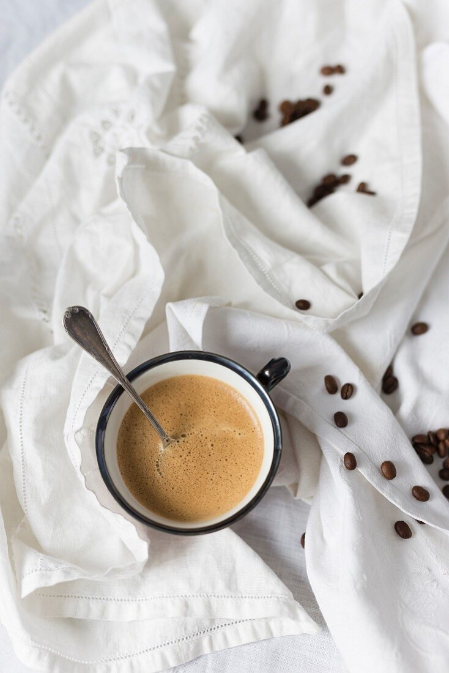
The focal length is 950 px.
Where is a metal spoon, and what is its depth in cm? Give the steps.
Location: (106, 357)
Opposite edges: (68, 309), (169, 443)
Span in the image = √((169 − 68)² + (443 − 309)²) = 168 px
Physical span ≈ 7.8 cm
Depth = focal length × physical span / span in the image = 950 × 7.8 / 168 = 44.1 cm
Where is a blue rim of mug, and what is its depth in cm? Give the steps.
Location: (172, 358)
Opposite edges: (109, 492), (265, 388)
Span in the image = √((265 − 109)² + (492 − 388)²) = 187 px
Physical span ≈ 8.7 cm
Depth = focal length × physical span / span in the image = 950 × 8.7 / 187 = 44.2 cm
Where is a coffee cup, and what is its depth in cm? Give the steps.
Location: (202, 368)
Opposite edges: (106, 485), (289, 367)
Span in the image = √((289 − 106)² + (485 − 367)²) = 218 px
Physical span ≈ 10.4 cm
Depth = focal length × physical span / span in the image = 950 × 10.4 / 218 = 45.3 cm
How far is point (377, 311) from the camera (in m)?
0.494
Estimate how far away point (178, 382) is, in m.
0.465
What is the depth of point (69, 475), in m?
0.466
